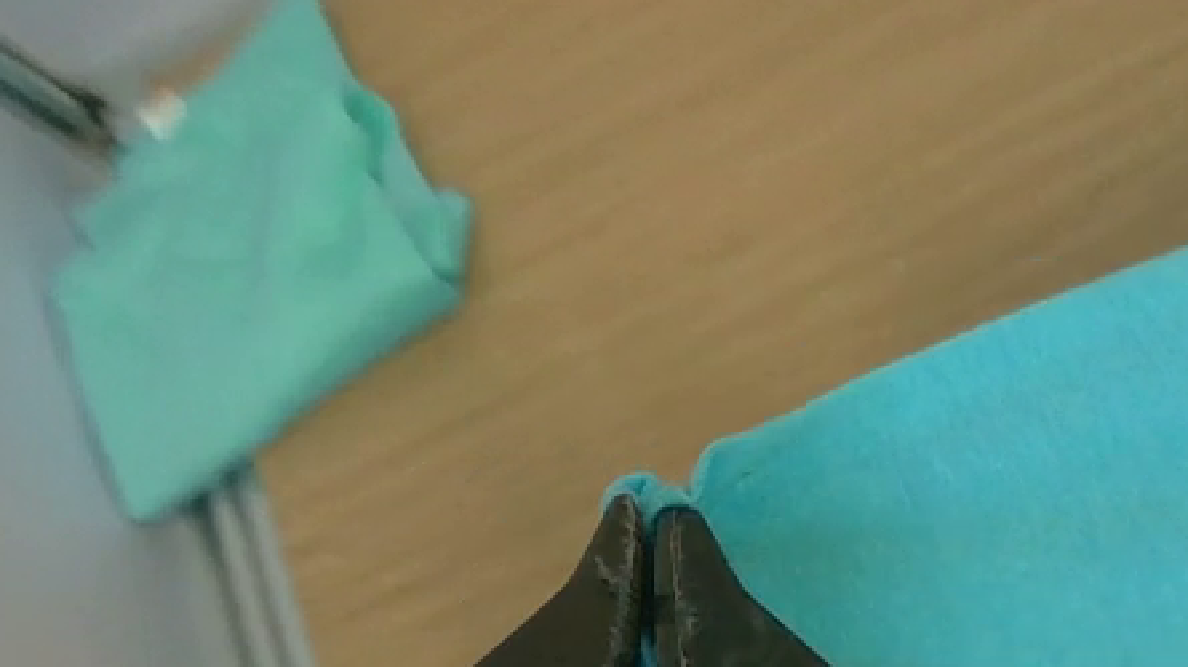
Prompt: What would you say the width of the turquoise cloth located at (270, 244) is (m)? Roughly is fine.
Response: roughly 0.22 m

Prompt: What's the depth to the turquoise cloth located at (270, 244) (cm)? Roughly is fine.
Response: roughly 51 cm

